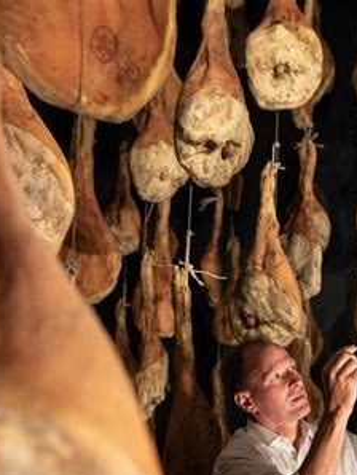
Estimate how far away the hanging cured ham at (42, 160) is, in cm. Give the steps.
Edges: (3, 67), (63, 240)
True span ≈ 27.3 cm
Apparent span = sqrt((63 - 3)^2 + (240 - 67)^2) = 183 px
Focal length ≈ 1250 px
Distance from the camera = focal length * true span / apparent span = 1250 * 27.3 / 183 = 186.5 cm
